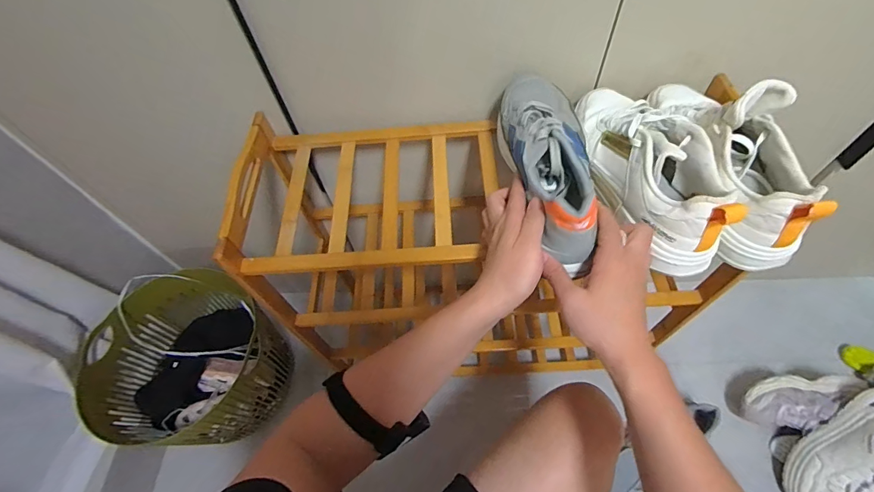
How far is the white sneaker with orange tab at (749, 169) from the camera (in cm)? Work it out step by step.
Endpoints: (682, 84), (768, 270)
True span ~ 23.7 cm
Span in the image = sqrt((768 - 682)**2 + (270 - 84)**2) = 205 px
Focal length ~ 410 px
Distance = focal length * true span / span in the image = 410 * 23.7 / 205 = 47.4 cm
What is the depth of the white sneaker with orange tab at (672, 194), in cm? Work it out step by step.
Endpoints: (588, 92), (711, 264)
True span ~ 25.3 cm
Span in the image = sqrt((711 - 588)**2 + (264 - 92)**2) = 211 px
Distance = focal length * true span / span in the image = 410 * 25.3 / 211 = 49.2 cm
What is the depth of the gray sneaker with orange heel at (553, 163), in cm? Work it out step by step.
Endpoints: (508, 84), (587, 270)
True span ~ 23.8 cm
Span in the image = sqrt((587 - 508)**2 + (270 - 84)**2) = 202 px
Distance = focal length * true span / span in the image = 410 * 23.8 / 202 = 48.3 cm
